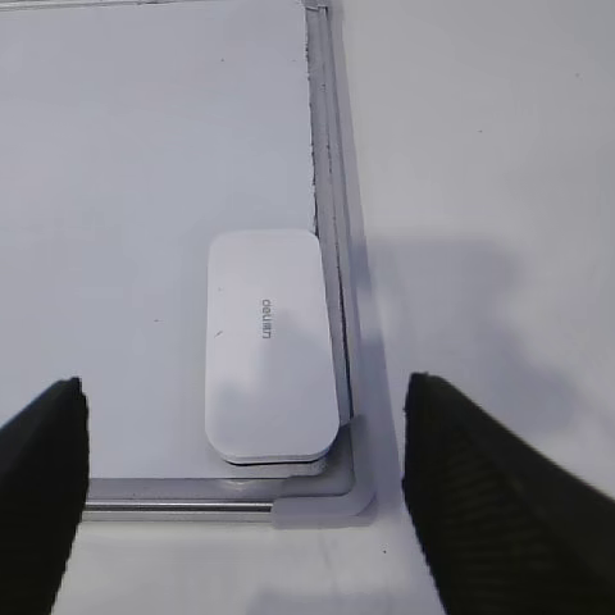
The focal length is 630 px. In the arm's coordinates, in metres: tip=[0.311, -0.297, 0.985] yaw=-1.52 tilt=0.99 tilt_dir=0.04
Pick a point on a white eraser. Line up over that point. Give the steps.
White eraser: at (270, 344)
Going straight down, the gripper lands at: (231, 570)
Offset right in the image ≈ 0.019 m
Offset up in the image ≈ 0.100 m
Image right, in the arm's axes = (cos(yaw), sin(yaw)) = (cos(-1.52), sin(-1.52)) = (0.051, -0.999)
Image up, in the arm's axes = (-sin(yaw), cos(yaw)) = (0.999, 0.051)
Move = offset right · image right + offset up · image up = 0.019 · (0.051, -0.999) + 0.100 · (0.999, 0.051) = (0.101, -0.014) m
Goal = tip + move = (0.311, -0.297) + (0.101, -0.014) = (0.412, -0.311) m
Distance to move = √(0.101² + (-0.014)²) = 0.102 m
Lined up before the move (within 0.02 m)? 0.102 ≥ 0.02, so no
